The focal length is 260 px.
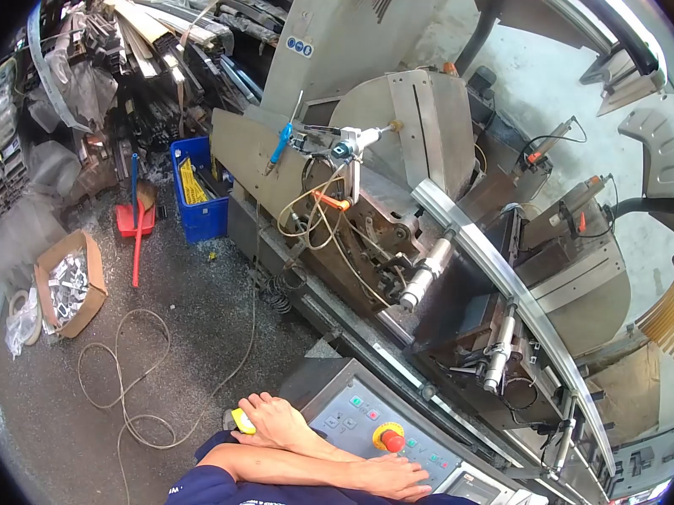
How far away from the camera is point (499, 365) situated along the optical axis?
485 mm

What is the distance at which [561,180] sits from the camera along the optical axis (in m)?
1.79

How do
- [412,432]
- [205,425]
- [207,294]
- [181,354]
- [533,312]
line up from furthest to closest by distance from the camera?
[207,294], [181,354], [205,425], [533,312], [412,432]

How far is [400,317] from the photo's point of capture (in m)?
1.27

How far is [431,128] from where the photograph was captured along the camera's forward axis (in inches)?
25.63

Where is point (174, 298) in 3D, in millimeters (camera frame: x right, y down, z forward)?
(-965, 265, 1296)

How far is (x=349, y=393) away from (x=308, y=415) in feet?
0.29

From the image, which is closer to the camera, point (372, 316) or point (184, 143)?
point (372, 316)

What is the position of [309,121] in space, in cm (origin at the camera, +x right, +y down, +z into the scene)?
(-12.8, -59.5, 106.1)

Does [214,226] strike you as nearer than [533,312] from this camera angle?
No

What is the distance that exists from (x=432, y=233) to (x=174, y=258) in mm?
1492

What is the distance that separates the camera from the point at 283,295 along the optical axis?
1155 mm

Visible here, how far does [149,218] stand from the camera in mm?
1417

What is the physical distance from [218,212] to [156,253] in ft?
1.74

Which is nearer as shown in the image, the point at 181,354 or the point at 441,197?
the point at 441,197

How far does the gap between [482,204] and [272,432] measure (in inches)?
30.88

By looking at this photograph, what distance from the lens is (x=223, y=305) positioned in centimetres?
141.3

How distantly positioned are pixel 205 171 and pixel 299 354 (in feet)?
4.64

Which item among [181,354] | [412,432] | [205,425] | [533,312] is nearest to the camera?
[412,432]

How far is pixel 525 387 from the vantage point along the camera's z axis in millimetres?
593

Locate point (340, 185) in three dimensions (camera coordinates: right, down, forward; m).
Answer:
(0.008, -0.168, 0.635)

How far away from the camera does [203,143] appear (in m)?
1.60

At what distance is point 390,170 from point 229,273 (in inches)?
46.58
